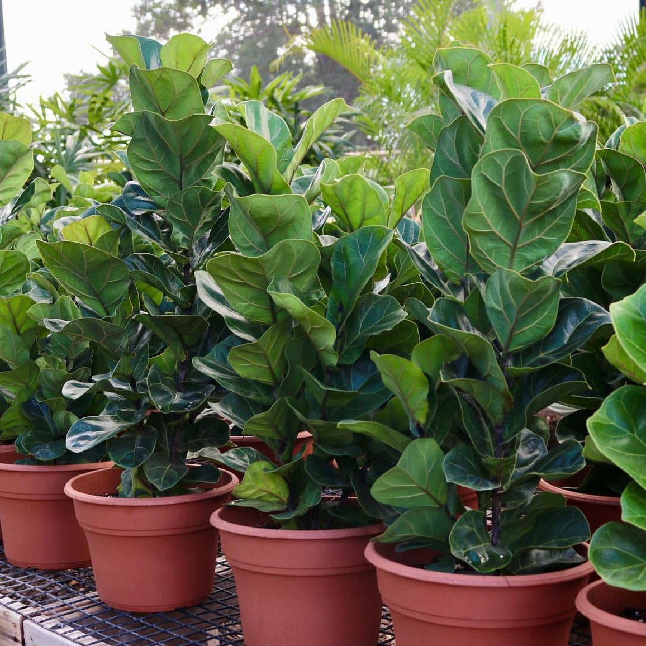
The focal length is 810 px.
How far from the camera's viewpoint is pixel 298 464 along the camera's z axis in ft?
3.68

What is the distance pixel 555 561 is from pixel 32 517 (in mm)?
967

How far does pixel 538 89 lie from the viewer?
90 cm

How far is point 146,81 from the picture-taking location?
3.72 feet

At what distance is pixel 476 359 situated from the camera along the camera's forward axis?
2.85ft

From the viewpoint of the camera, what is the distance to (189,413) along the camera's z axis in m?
1.32

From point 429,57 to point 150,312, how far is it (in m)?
4.72

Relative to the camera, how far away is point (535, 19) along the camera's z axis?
505cm

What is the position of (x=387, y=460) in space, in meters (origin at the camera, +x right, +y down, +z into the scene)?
(0.09, 0.19, 1.09)

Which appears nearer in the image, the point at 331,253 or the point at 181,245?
the point at 331,253

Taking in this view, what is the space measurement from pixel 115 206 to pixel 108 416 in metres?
0.33

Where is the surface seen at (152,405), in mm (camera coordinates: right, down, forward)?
(-286, 140, 1357)

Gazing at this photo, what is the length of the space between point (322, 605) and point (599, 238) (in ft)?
2.02

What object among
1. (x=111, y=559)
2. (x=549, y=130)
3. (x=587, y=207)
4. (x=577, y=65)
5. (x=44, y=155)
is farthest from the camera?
(x=577, y=65)

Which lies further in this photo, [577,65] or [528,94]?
[577,65]

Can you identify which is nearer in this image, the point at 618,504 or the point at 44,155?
the point at 618,504

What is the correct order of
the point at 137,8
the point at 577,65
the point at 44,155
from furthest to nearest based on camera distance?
1. the point at 137,8
2. the point at 577,65
3. the point at 44,155

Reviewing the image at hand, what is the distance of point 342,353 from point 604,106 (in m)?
4.25

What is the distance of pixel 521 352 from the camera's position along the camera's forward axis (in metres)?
0.91

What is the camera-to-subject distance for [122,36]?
1.15m

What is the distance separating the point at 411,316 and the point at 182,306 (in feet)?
1.14

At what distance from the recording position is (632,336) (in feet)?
2.36

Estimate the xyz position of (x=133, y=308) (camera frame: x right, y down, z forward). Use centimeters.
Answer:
(-32, -3, 137)
